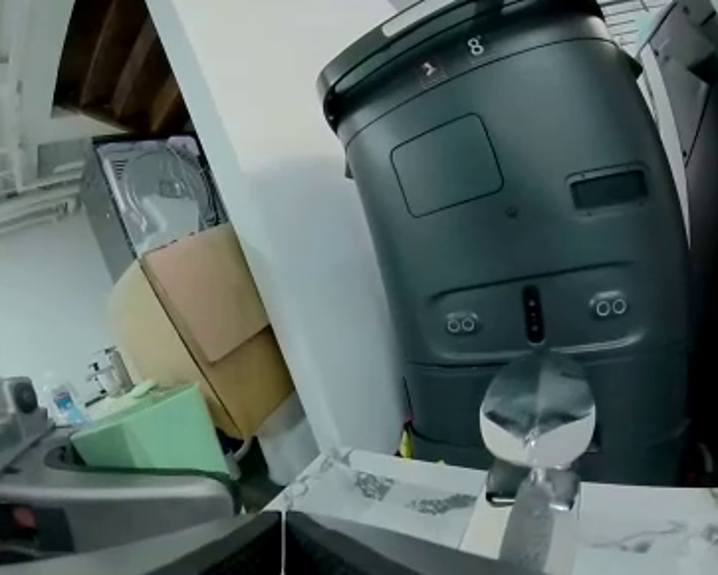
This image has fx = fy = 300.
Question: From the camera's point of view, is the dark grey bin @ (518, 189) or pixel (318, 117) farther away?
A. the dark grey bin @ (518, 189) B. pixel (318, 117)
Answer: B

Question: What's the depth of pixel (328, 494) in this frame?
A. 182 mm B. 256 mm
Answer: B

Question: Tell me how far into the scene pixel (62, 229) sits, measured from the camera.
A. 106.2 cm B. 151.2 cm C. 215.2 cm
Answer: C

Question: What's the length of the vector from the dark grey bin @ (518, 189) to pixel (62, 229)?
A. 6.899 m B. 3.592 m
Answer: B

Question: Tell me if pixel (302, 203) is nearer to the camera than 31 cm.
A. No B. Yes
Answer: A

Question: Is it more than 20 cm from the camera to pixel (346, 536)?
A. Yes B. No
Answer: B

